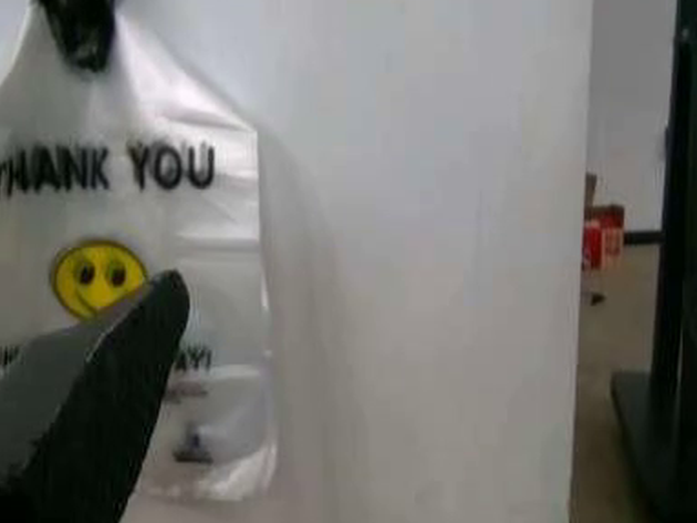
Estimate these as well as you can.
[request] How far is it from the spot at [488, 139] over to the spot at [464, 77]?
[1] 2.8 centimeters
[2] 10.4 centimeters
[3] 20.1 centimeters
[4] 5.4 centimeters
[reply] 4
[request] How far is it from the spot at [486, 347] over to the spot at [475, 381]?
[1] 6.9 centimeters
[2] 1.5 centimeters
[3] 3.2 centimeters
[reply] 3
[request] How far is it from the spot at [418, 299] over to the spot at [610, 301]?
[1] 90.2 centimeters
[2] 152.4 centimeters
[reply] 2
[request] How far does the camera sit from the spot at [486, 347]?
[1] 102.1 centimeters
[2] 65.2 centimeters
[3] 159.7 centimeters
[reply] 2
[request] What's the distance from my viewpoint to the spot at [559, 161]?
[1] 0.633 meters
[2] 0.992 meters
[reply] 1
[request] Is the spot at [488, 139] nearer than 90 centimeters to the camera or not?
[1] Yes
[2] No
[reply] 1
